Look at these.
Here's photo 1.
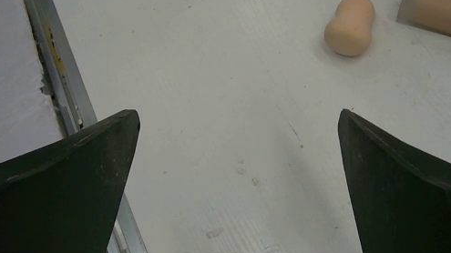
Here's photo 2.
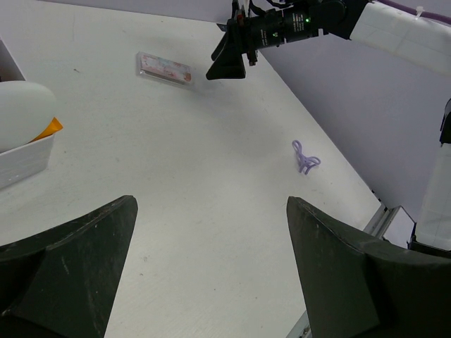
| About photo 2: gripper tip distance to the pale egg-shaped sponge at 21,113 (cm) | 23 |
